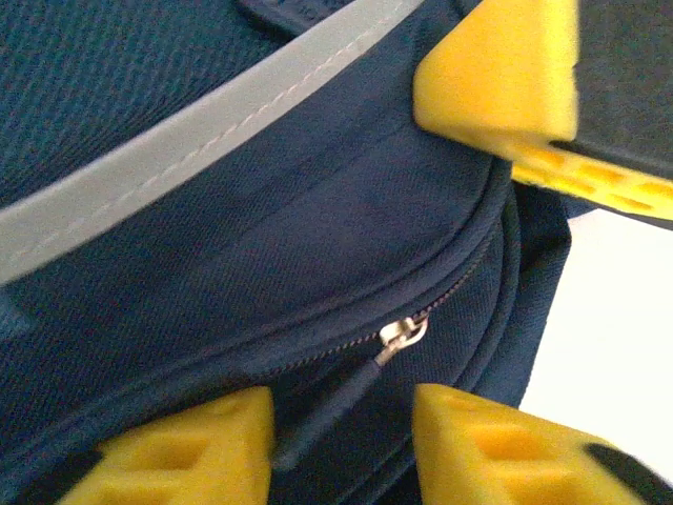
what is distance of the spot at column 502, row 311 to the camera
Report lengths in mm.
Around 121 mm.
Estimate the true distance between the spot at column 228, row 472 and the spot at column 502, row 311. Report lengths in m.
Around 0.088 m.
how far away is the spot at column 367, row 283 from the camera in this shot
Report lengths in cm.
Around 8.8 cm.
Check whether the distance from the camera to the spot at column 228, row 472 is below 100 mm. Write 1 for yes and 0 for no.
1
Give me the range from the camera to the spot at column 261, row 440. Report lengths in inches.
Around 3.2 in.
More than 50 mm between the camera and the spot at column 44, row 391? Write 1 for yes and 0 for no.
1
